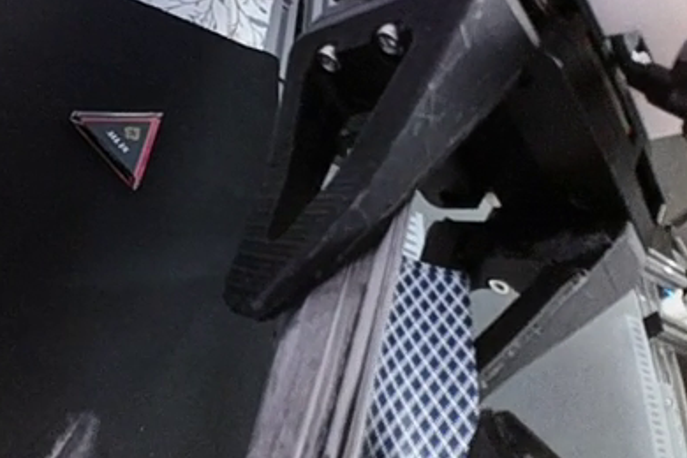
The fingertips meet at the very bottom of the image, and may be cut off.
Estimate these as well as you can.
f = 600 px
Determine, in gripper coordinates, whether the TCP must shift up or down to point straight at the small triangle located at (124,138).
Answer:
down
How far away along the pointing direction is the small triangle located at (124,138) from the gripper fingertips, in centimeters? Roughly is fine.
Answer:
30 cm
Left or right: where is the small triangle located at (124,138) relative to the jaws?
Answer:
left
